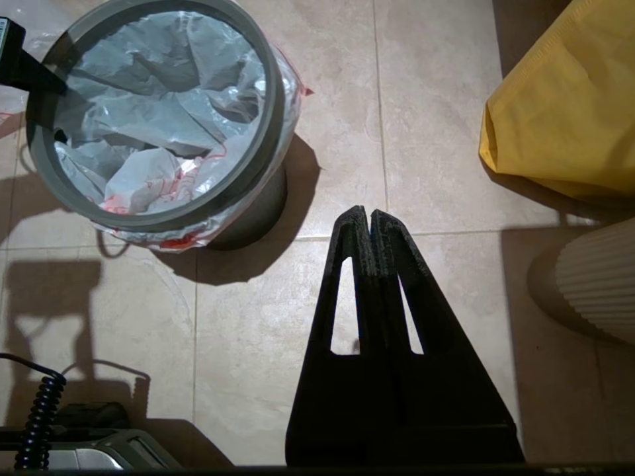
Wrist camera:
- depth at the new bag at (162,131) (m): 0.543
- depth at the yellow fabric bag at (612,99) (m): 0.456
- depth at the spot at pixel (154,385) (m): 0.647
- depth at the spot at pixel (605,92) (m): 0.458
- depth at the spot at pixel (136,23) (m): 0.466
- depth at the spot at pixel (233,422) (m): 0.632
